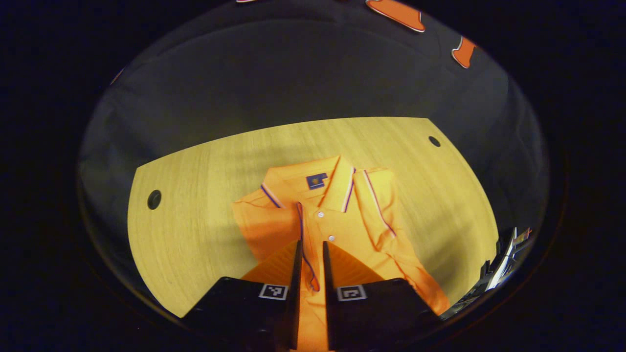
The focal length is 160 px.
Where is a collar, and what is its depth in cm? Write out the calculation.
Location: (279, 189)
Opposite edges: (264, 179), (352, 184)
Apparent span = sqrt((352 - 264)^2 + (184 - 179)^2) = 88 px
Actual span ≈ 14.8 cm
Depth = focal length * actual span / apparent span = 160 * 14.8 / 88 = 26.9 cm
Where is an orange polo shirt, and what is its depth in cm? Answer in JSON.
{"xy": [323, 201], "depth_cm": 24.1}
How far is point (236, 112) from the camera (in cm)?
29.2
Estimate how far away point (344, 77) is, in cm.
26.7
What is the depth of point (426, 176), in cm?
29.8
